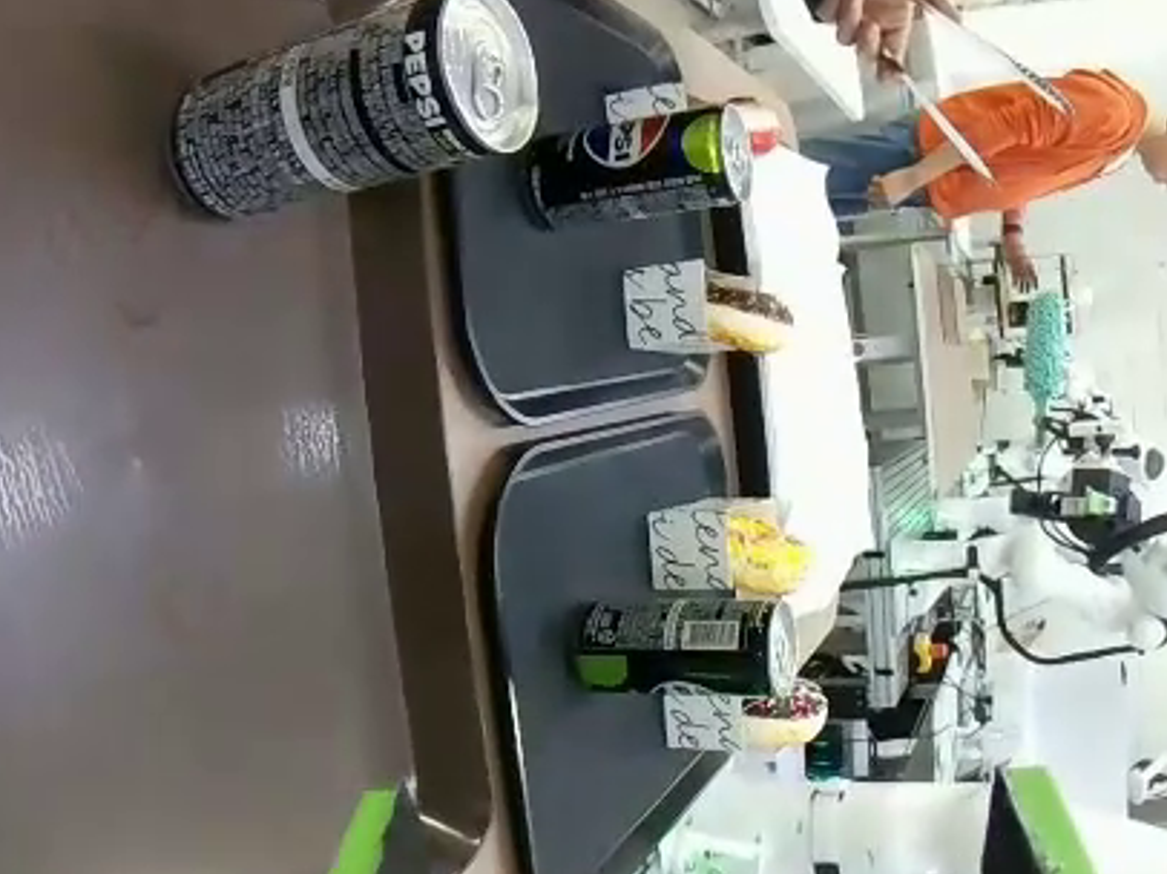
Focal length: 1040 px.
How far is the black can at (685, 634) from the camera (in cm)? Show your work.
True span ≈ 4.4 cm
Edge pixels: (685, 599), (685, 682)
Span in the image = 682 − 599 = 83 px
Depth = focal length × true span ÷ span in the image = 1040 × 4.4 ÷ 83 = 55.1 cm
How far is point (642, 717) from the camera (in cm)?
63.9
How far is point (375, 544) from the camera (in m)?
0.41
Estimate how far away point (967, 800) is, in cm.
100.8
